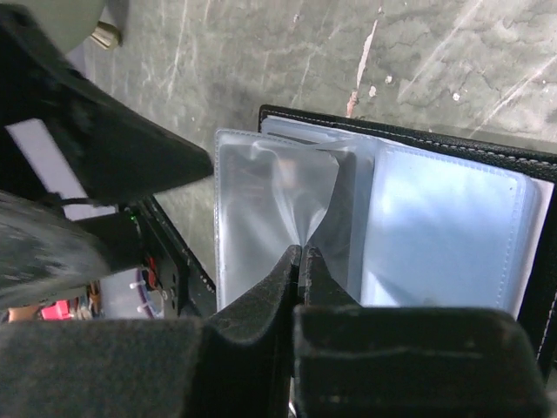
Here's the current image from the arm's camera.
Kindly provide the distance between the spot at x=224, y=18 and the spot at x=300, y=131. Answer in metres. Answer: 0.100 metres
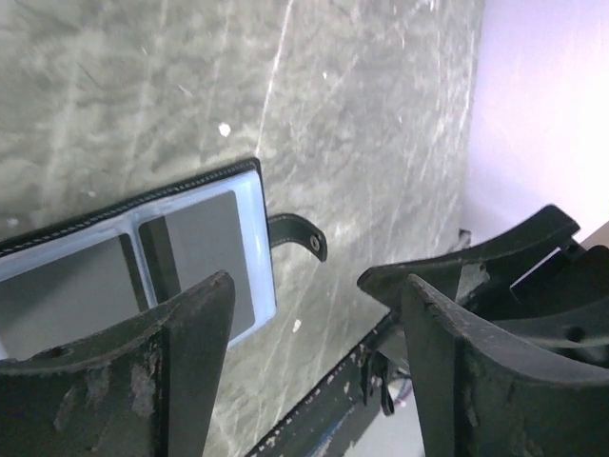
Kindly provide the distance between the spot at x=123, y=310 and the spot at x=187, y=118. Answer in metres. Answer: 0.093 metres
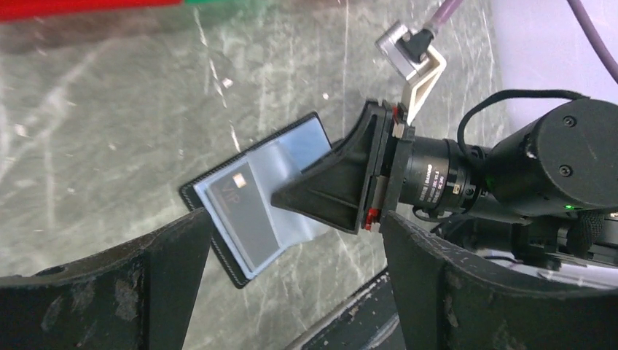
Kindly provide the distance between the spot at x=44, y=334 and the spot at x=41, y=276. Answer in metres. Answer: 0.019 metres
